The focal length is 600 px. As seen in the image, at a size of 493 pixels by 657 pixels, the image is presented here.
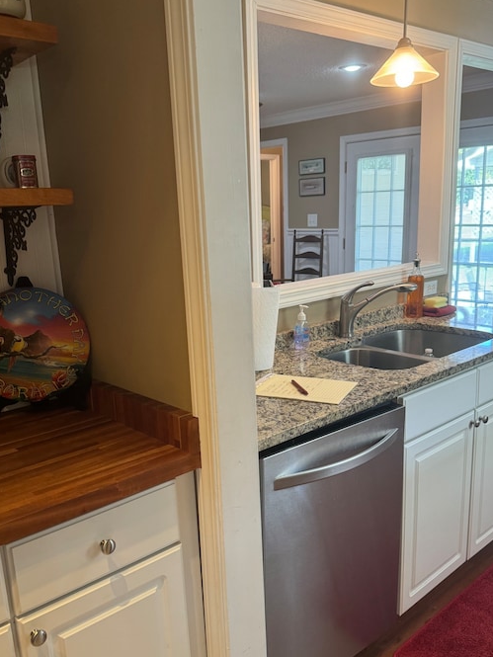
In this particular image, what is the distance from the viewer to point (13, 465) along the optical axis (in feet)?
4.01

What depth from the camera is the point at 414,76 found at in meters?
2.30

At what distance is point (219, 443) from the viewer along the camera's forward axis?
125 cm

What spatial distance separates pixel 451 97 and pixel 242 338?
211 cm

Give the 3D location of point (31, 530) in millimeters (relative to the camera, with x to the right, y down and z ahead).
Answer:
(-375, 351, 1029)

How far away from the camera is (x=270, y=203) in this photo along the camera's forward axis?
7.22 metres

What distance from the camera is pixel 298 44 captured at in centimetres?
352

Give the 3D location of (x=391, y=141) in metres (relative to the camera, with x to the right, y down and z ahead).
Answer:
(1.30, -1.67, 5.47)

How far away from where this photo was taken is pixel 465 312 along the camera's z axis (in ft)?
9.42

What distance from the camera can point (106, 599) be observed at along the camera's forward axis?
117 cm

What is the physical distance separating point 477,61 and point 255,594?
266cm

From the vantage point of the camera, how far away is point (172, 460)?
122 centimetres

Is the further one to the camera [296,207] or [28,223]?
[296,207]

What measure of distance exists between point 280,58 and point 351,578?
3.26 m

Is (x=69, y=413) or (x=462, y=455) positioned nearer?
(x=69, y=413)

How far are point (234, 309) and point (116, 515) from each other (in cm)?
47

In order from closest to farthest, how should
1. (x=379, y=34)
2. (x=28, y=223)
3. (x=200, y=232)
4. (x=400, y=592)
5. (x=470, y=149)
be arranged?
(x=200, y=232), (x=28, y=223), (x=400, y=592), (x=379, y=34), (x=470, y=149)

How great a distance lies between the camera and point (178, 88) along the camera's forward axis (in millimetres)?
1122

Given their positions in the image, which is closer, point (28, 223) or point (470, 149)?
point (28, 223)

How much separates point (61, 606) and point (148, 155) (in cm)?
90

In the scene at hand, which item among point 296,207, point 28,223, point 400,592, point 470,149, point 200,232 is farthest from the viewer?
point 296,207

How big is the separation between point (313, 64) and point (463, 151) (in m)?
1.55

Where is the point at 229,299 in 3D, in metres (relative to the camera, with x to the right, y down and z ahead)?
(-0.03, -0.06, 1.21)
